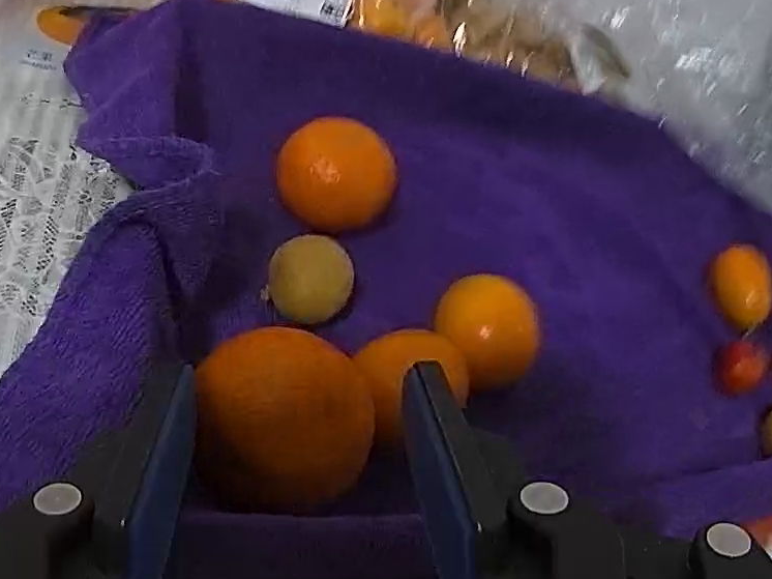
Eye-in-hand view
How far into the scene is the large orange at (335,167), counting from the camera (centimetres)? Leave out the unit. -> 20.3
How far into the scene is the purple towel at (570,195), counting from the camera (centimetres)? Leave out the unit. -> 28.2
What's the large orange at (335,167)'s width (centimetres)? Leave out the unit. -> 3.9
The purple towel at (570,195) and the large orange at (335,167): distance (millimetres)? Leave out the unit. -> 141
